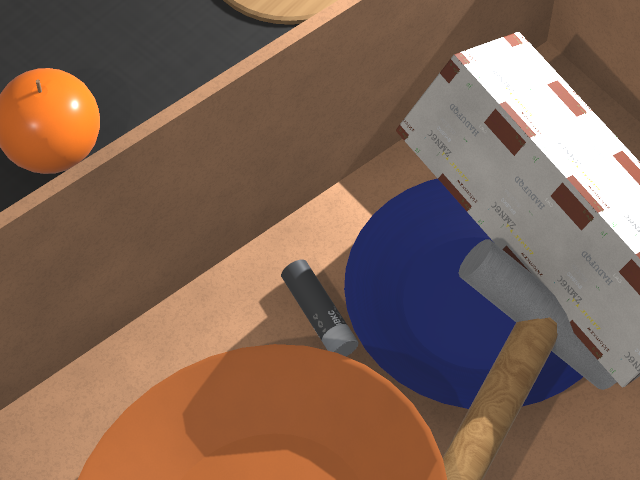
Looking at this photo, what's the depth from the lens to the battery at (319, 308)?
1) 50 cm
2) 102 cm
2
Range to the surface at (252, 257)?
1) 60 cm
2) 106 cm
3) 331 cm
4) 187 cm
2
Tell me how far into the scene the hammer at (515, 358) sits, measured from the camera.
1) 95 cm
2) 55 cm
1
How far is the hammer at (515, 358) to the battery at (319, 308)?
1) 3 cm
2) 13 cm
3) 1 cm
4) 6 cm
2
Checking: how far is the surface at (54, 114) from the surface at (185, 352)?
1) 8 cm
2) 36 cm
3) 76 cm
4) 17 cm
4
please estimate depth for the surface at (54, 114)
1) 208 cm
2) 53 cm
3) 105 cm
3
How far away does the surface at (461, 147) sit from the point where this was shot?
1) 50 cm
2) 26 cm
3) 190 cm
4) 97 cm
4
